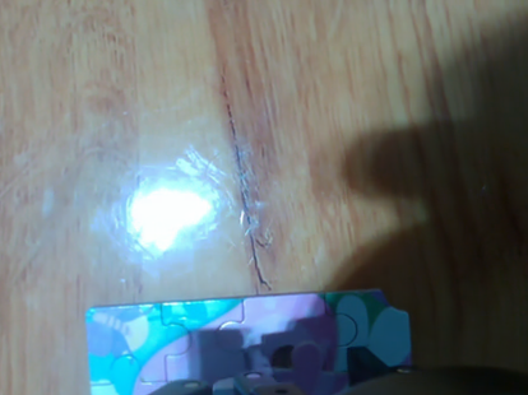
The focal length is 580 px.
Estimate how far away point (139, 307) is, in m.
0.221
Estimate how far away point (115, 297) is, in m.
0.223
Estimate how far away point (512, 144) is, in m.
0.208
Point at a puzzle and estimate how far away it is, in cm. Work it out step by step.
Location: (283, 337)
Edges: (90, 366), (409, 343)
Apparent span = √((409 − 90)² + (366 − 343)²) = 320 px
Actual span ≈ 12.0 cm
Distance = focal length × actual span / apparent span = 580 × 12.0 / 320 = 21.8 cm
